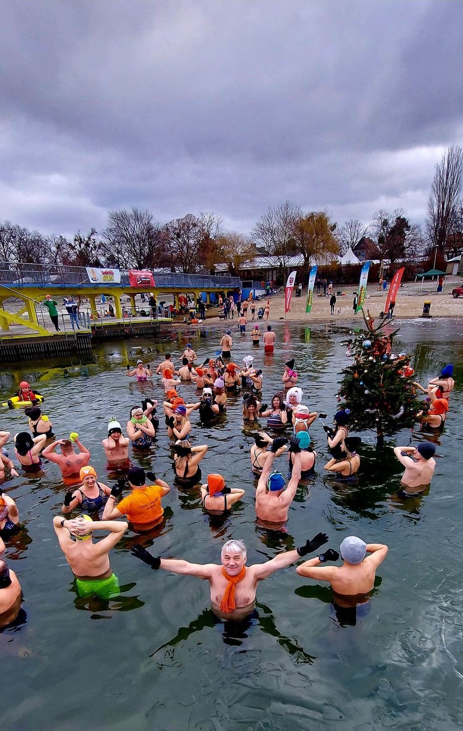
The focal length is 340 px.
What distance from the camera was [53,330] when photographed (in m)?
25.8

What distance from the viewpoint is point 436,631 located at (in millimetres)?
4121

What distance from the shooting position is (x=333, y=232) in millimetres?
67500

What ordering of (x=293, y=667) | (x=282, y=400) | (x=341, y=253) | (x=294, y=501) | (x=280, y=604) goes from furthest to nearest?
(x=341, y=253), (x=282, y=400), (x=294, y=501), (x=280, y=604), (x=293, y=667)

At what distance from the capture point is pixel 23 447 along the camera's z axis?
796cm

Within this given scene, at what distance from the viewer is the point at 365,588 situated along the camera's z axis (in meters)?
4.28

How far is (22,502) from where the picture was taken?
7.17m

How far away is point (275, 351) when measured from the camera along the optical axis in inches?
854

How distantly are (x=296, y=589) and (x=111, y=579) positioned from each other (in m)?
2.60

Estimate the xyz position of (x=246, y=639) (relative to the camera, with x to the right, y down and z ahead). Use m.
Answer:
(0.18, 3.31, 4.16)

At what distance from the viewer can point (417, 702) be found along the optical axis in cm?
345

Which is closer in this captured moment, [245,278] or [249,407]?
[249,407]

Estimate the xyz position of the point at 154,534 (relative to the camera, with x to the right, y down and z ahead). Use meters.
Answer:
(-1.34, 2.91, 5.95)

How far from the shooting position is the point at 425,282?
5116cm

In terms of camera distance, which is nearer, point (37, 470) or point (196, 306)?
point (37, 470)

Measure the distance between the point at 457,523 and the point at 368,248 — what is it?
72951 millimetres

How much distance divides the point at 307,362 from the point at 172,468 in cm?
1163

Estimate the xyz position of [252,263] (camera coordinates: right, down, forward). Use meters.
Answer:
(3.87, -18.68, 62.78)

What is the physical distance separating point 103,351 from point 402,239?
2115 inches

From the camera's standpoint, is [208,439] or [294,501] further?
[208,439]

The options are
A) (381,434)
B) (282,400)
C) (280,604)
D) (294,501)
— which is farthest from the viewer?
(282,400)

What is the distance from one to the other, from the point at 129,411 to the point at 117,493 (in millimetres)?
7054

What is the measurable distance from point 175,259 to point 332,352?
48.0 metres
